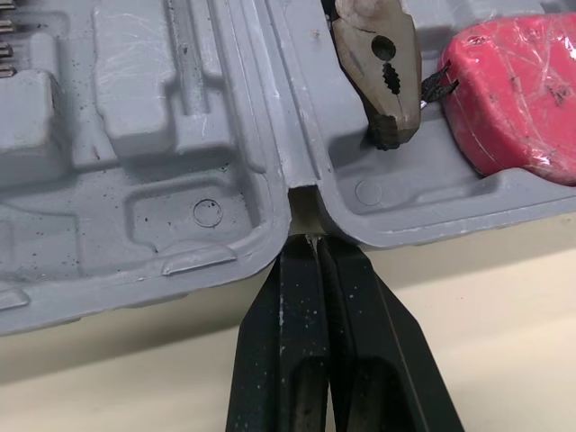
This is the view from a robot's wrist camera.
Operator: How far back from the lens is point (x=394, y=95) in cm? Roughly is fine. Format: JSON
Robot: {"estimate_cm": 10}
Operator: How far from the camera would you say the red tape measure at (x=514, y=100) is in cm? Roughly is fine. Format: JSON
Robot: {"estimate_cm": 10}
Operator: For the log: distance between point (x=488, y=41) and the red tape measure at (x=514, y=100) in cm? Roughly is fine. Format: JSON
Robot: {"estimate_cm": 2}
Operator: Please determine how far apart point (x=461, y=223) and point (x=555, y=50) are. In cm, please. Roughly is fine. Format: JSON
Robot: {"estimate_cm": 7}
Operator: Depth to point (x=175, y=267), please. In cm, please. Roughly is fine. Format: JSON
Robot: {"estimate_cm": 7}
